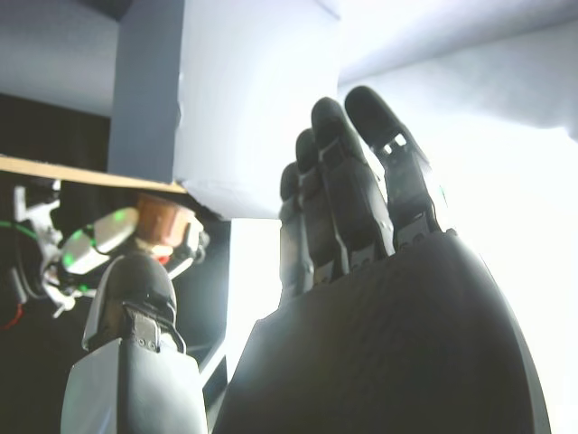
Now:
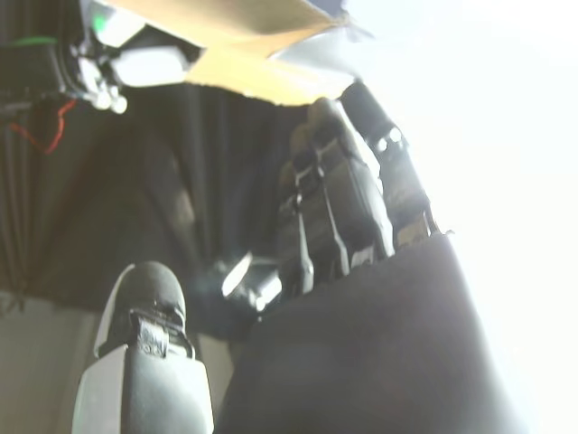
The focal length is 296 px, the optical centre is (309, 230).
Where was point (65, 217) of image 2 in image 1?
out of view
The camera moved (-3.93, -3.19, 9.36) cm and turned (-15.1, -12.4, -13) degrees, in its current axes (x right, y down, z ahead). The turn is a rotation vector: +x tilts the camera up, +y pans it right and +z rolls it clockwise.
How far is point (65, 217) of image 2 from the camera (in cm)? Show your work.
In image 1: out of view, so can't triangulate
Estimated depth ≈ 74.4 cm
